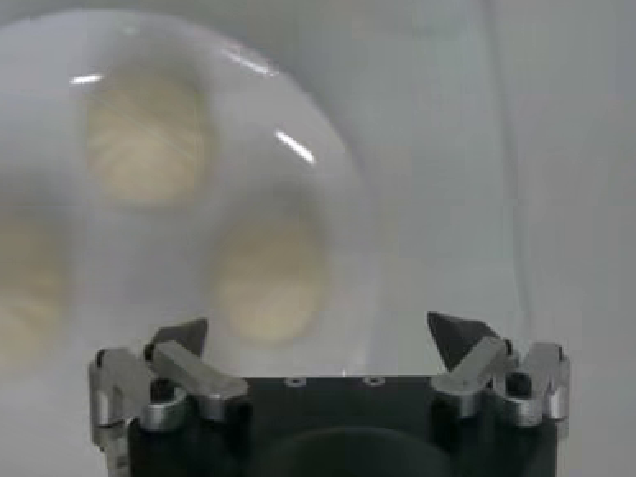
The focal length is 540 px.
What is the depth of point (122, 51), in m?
0.33
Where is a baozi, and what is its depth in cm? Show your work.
Location: (147, 137)
Edges: (149, 64), (149, 206)
Span in the image = 206 − 64 = 142 px
True span ≈ 8.8 cm
Distance from the camera = focal length × true span / span in the image = 540 × 8.8 / 142 = 33.5 cm
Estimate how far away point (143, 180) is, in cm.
33.6
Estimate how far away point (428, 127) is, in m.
0.44
